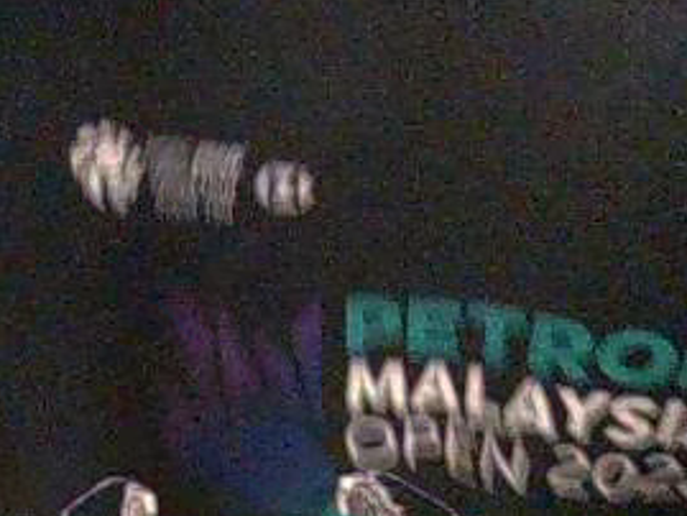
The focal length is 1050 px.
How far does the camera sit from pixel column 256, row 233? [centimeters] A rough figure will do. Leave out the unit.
34
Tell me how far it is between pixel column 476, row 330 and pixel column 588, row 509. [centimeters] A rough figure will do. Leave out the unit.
8
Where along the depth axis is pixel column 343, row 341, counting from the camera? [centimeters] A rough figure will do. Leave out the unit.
35
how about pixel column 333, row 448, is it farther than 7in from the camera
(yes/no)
yes
